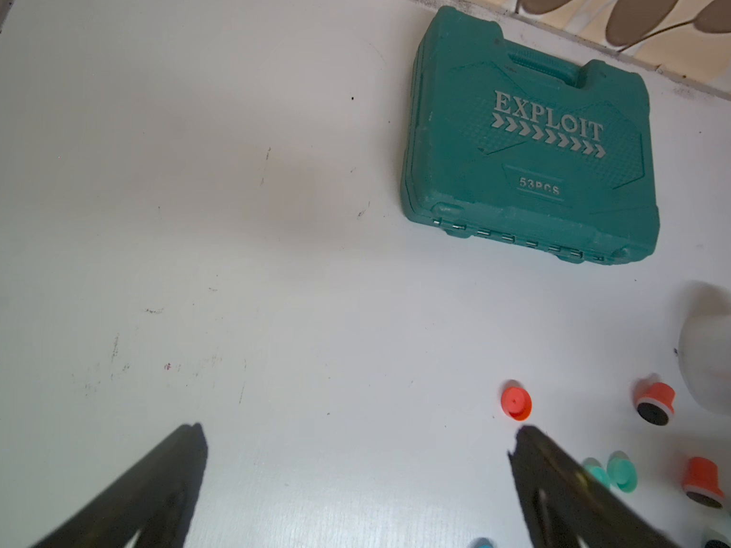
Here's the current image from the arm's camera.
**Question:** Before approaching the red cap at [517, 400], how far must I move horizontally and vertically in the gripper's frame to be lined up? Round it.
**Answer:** Right by 14 cm; down by 15 cm.

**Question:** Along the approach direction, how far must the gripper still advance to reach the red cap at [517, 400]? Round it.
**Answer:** Roughly 14 cm.

